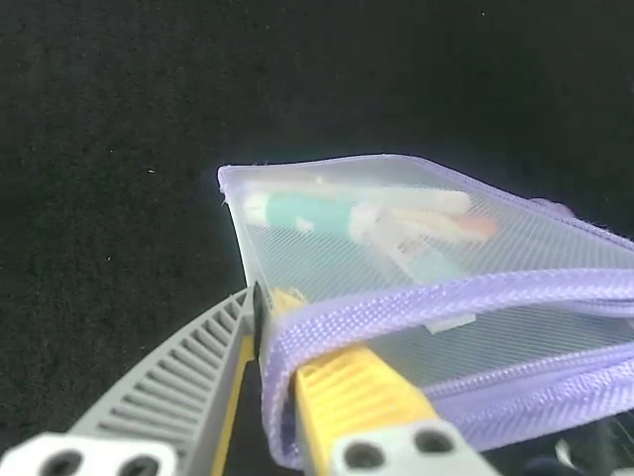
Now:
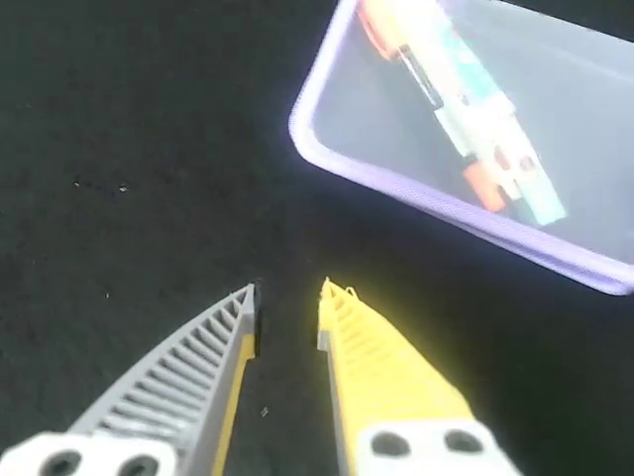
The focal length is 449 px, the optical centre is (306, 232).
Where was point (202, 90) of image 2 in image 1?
[248, 104]
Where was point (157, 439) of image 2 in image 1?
on the gripper
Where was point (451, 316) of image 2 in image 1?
hidden
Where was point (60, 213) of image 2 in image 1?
[87, 169]
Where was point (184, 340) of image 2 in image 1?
on the gripper
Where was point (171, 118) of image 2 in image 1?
[213, 119]
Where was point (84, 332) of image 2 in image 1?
[80, 281]
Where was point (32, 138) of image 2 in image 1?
[78, 85]
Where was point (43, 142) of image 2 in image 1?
[87, 94]
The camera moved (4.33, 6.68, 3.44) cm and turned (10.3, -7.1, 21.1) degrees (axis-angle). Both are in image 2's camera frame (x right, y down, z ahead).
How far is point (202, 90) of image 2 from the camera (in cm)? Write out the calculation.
In image 1: (248, 104)
Lens distortion: small
Without the rotation = (248, 104) rotated by (-10.3, 7.1, -21.1) degrees = (278, 205)
Disparity in y = 205 − 90 = 115 px
Pixels from centre = 205 − 232 = -27 px
Depth = (focal length × move down − pixels from centre × move ahead) ÷ disparity = (449 × 6.68 − (-27) × 3.44) ÷ 115 = (2999.32 − (-92.88)) ÷ 115 = 3092.2 ÷ 115 = 26.9 cm
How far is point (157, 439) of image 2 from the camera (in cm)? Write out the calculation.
In image 1: it moves with the camera, so can't triangulate
Estimated depth ≈ 7.6 cm
